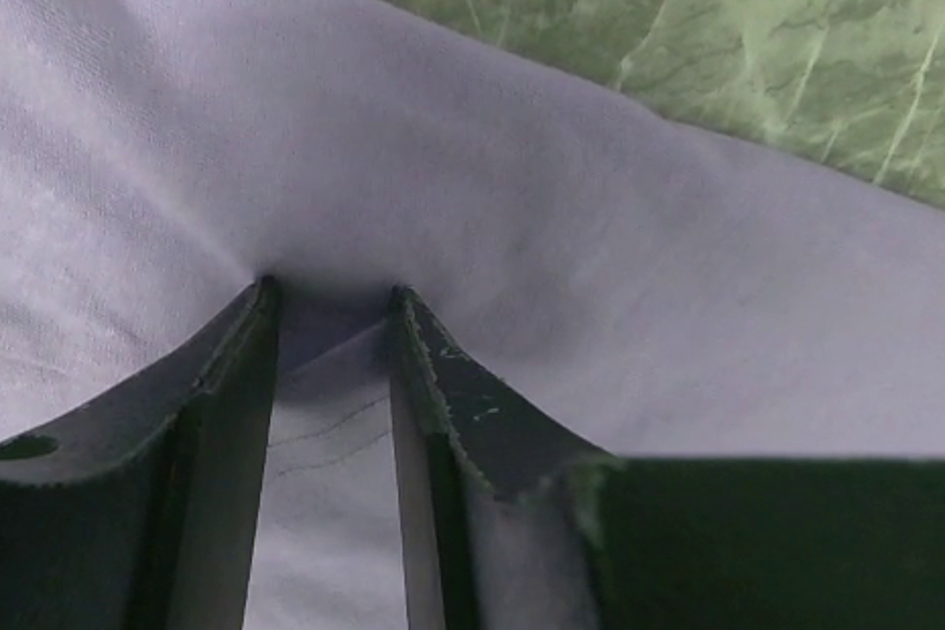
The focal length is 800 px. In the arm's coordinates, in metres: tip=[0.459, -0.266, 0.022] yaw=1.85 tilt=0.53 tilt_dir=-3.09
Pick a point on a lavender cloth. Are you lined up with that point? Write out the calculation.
Lavender cloth: at (29, 116)
Where the gripper would land: (328, 285)
Error right in the image ≈ -0.051 m
Error up in the image ≈ 0.036 m
Image right, in the arm's axes = (cos(yaw), sin(yaw)) = (cos(1.85), sin(1.85)) = (-0.276, 0.961)
Image up, in the arm's axes = (-sin(yaw), cos(yaw)) = (-0.961, -0.276)
Move = error right · image right + error up · image up = -0.051 · (-0.276, 0.961) + 0.036 · (-0.961, -0.276) = (-0.021, -0.059) m
Target = tip + move = (0.459, -0.266) + (-0.021, -0.059) = (0.438, -0.325) m
Distance to move = √((-0.021)² + (-0.059)²) = 0.063 m
Lined up (within 0.02 m)? 0.063 ≥ 0.02, so no
